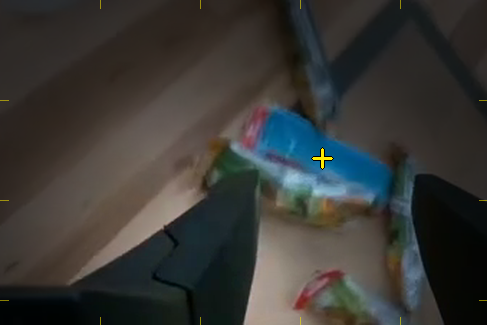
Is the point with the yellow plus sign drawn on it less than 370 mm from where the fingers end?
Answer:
Yes
